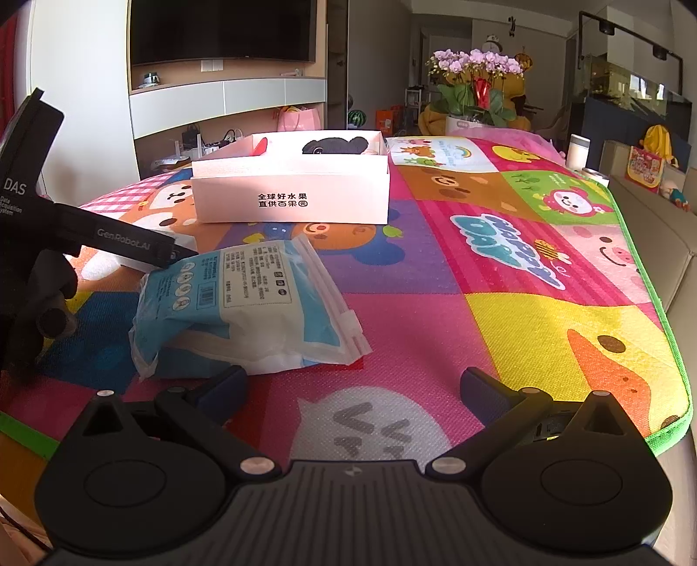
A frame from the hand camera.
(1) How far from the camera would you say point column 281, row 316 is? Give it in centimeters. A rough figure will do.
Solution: About 14 cm.
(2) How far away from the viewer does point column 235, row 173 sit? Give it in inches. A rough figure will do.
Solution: About 11 in.
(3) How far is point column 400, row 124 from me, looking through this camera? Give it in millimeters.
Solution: About 4436 mm.
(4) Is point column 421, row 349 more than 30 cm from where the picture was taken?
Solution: No.
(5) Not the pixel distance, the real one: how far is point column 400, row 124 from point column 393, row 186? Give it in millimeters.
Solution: About 4737 mm.
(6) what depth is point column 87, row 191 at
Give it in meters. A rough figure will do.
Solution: About 0.86 m.
